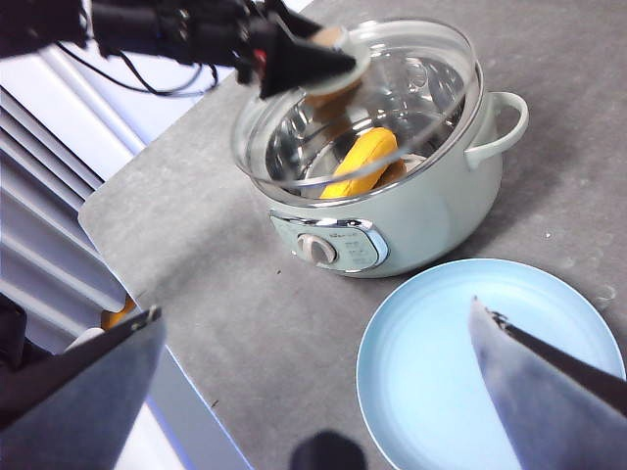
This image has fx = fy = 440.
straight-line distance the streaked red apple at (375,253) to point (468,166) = Not in frame
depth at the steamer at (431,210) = 37.5 centimetres
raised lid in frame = Yes
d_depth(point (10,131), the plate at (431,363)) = 87.3 centimetres
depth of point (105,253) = 68.9 centimetres
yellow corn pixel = (361,163)
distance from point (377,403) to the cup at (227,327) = No cup in view
